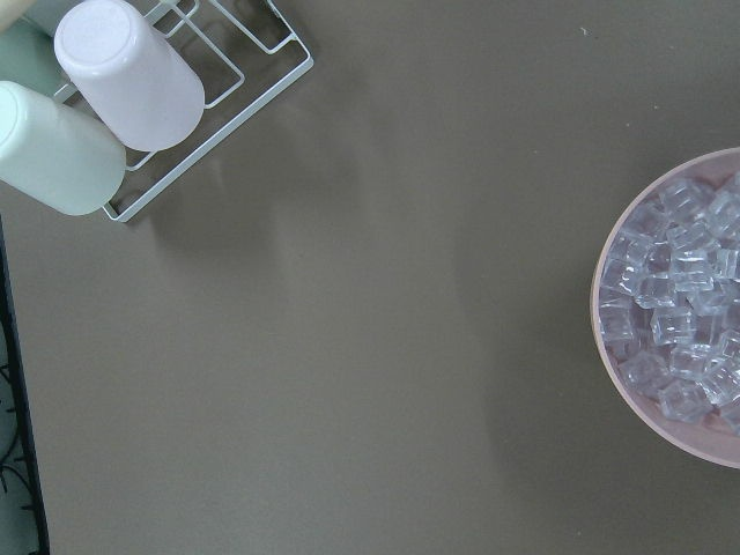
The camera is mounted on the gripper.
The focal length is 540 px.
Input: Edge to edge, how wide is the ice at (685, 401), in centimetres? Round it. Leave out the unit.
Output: 3
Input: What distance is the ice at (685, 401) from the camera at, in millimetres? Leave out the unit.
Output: 373
